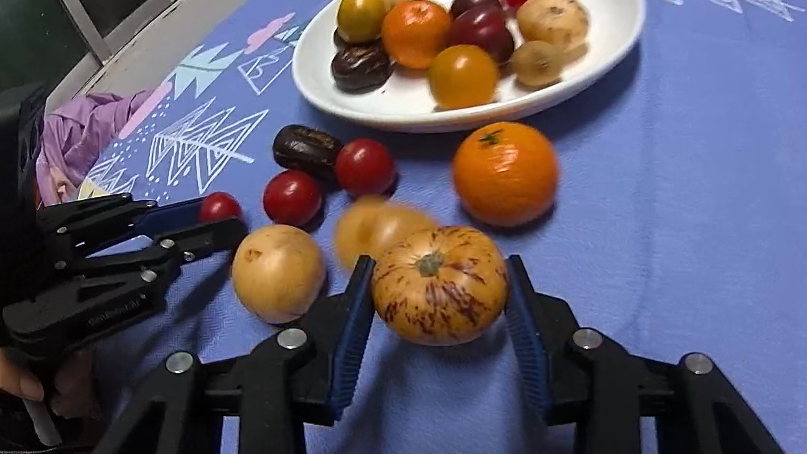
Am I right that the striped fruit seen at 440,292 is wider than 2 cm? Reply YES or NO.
YES
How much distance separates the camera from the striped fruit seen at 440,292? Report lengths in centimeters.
approximately 9.9 cm
